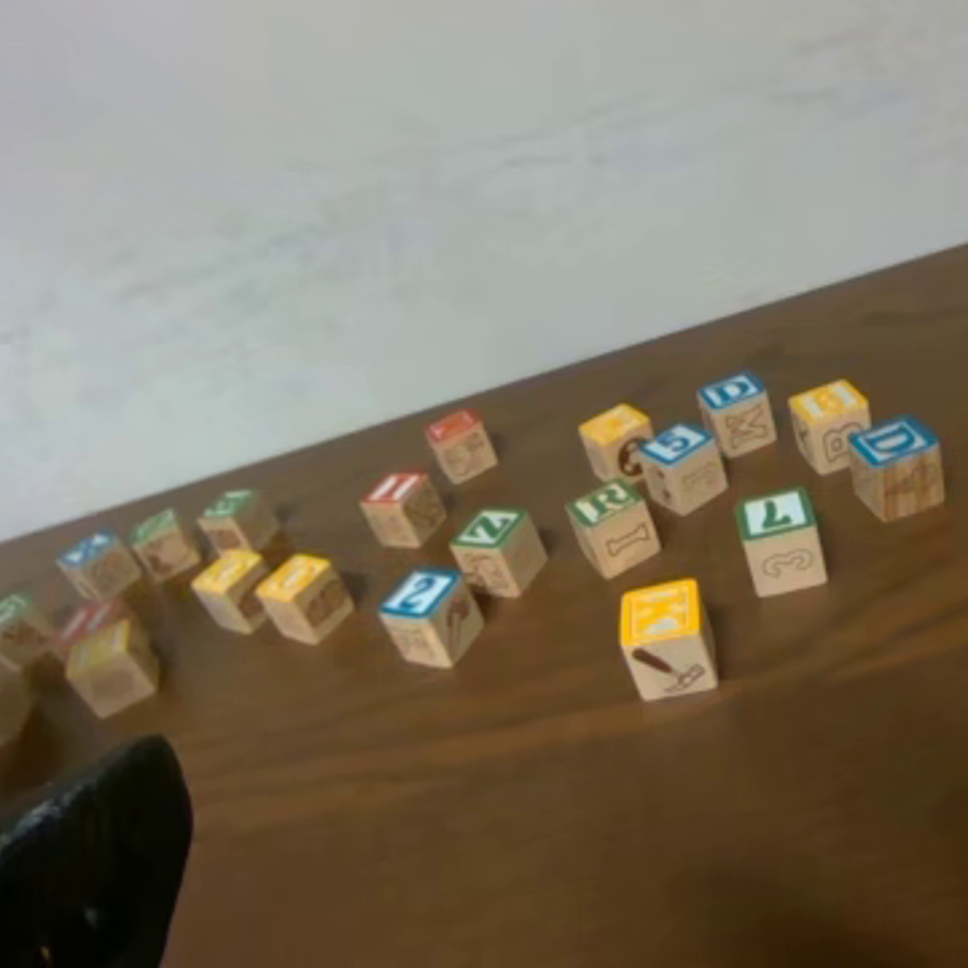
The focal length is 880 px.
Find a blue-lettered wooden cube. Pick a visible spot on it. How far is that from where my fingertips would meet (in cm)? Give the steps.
Where the fingertips would meet: pixel (602, 801), depth ≈ 9.5 cm
Blue-lettered wooden cube: pixel (896, 447), depth ≈ 37.1 cm
Ahead = object depth − fingertip depth = 37.1 − 9.5 = 27.6 cm
Right of the fingertips ≈ 12.5 cm
Down from the fingertips ≈ -4.9 cm
Total distance = √(ahead² + right² + down²) = √(27.6² + 12.5² + (-4.9)²) = 30.7 cm
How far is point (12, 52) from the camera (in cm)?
50.7
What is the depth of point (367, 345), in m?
0.610
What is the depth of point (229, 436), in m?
0.636
